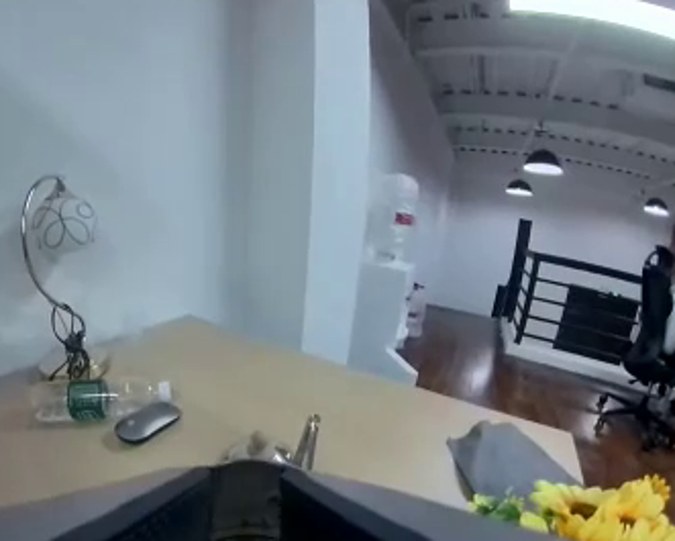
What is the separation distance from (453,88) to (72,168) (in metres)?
4.786

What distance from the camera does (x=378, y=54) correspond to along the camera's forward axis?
2.385m

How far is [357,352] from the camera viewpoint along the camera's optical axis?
172.2cm

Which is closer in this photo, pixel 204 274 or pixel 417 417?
pixel 417 417

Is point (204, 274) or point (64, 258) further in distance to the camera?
point (204, 274)

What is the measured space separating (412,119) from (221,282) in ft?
10.244

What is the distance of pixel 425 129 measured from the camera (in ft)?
12.516

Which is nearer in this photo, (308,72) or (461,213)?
(308,72)

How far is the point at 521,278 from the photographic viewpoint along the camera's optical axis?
3.648 meters

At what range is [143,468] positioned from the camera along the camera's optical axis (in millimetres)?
286

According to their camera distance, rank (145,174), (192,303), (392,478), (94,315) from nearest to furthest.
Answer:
(392,478) < (94,315) < (145,174) < (192,303)

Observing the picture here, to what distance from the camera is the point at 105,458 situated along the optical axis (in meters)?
0.282

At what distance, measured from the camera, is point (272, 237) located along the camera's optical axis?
107.8cm

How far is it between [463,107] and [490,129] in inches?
42.80

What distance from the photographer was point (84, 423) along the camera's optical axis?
330 mm

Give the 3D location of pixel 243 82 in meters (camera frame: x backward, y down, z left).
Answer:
(-1.004, -0.678, 0.295)

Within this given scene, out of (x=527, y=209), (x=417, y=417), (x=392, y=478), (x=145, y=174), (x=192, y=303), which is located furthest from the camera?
(x=527, y=209)

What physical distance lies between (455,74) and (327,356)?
13.061 ft

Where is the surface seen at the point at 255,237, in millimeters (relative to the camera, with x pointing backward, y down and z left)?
(-1097, -124, 289)

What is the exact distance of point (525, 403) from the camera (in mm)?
2041

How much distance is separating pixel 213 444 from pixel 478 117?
511.8 centimetres

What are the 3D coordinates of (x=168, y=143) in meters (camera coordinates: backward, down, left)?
(-0.756, -0.371, 0.446)

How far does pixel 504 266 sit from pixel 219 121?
524.7 centimetres
